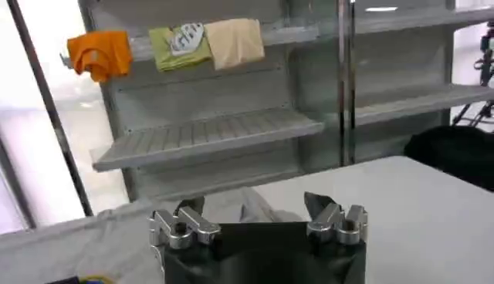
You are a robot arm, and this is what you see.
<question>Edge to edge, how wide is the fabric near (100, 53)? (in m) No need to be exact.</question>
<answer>0.19 metres</answer>
